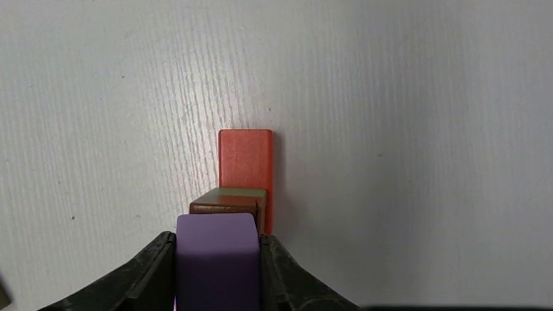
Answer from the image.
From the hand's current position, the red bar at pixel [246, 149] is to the right.
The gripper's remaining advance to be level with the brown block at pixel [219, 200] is 1.0 inches.
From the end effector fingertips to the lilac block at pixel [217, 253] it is 0.7 inches.
